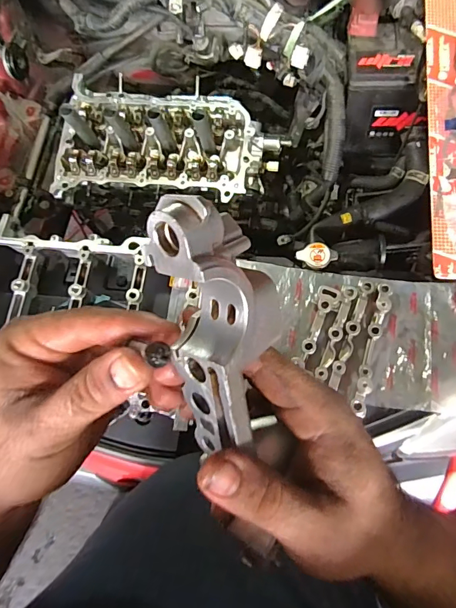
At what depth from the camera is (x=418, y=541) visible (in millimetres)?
215

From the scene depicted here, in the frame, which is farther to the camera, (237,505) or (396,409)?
(396,409)

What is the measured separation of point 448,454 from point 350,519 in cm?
49.4

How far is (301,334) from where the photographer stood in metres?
0.597

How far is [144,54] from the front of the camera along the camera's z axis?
107.6cm

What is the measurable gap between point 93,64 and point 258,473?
45.69 inches

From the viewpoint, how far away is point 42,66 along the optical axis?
103.1 cm

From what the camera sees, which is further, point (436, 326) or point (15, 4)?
point (15, 4)

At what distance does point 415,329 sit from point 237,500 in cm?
47.9

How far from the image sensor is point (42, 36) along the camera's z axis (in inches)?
42.98

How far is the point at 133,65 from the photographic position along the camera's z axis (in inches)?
43.30

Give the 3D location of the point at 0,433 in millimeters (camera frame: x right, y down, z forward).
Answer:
(-99, 56, 196)

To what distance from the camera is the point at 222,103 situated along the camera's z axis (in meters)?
0.802

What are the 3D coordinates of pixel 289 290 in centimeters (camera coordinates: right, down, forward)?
(9.5, -2.1, 61.3)

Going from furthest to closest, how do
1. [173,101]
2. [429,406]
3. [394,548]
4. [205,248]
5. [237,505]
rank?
[173,101], [429,406], [394,548], [237,505], [205,248]

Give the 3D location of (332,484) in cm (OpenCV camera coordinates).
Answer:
(4.8, 8.0, 18.7)

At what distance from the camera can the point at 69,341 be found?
7.91 inches

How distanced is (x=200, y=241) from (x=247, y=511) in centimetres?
10.8

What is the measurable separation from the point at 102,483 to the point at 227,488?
0.622 meters

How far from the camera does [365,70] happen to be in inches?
24.49

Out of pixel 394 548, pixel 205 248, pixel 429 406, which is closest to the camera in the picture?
pixel 205 248

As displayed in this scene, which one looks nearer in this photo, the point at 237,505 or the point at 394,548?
the point at 237,505
